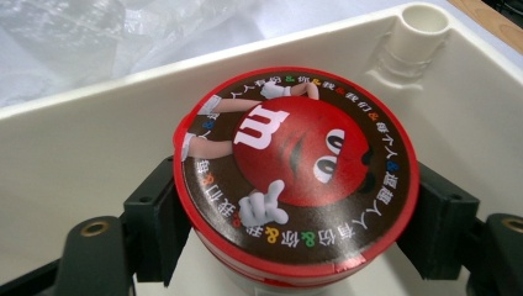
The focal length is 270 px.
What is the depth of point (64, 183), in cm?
10.6
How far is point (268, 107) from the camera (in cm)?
6.6
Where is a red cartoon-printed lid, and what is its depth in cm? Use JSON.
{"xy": [296, 178], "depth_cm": 5.8}
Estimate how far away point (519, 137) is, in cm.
8.6
